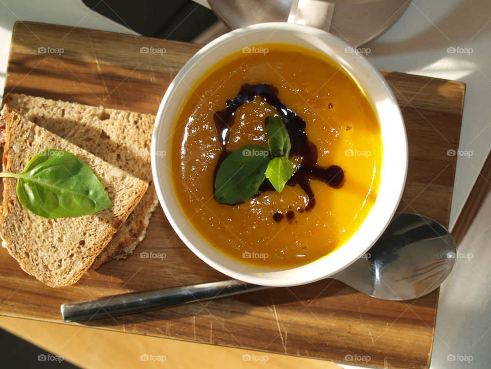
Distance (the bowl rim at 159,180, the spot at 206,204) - 26 millimeters
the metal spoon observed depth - 362 millimeters
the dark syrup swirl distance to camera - 318 millimeters
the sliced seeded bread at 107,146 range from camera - 369 millimeters
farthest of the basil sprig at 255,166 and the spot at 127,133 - the spot at 127,133
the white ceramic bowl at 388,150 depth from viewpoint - 320 millimeters
